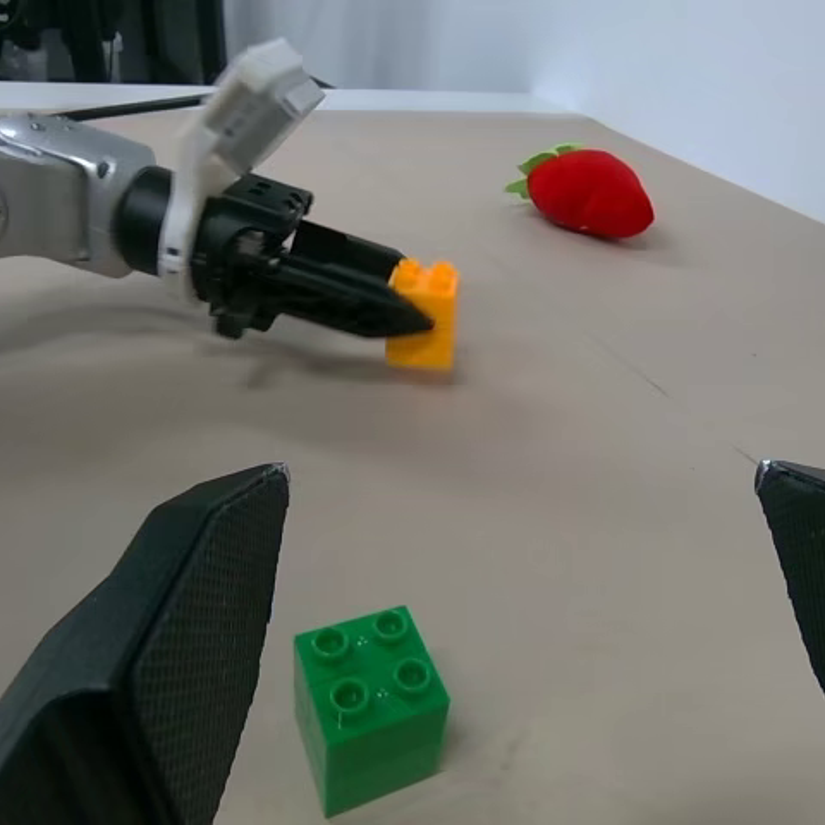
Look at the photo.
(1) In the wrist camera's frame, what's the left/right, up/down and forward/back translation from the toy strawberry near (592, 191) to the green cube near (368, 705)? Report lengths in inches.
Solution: Left: 4.6 inches; down: 8.9 inches; back: 13.5 inches
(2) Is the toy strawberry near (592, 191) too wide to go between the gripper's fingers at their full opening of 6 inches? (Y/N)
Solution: N
